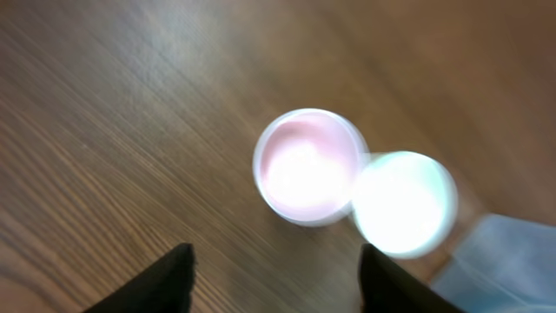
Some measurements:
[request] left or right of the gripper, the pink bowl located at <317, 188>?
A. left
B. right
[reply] B.
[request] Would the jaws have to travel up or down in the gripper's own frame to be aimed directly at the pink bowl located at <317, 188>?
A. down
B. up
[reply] A.
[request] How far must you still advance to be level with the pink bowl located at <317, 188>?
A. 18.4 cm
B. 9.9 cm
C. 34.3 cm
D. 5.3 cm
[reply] B.
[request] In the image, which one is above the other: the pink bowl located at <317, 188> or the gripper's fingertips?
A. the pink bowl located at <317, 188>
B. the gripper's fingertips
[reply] A.
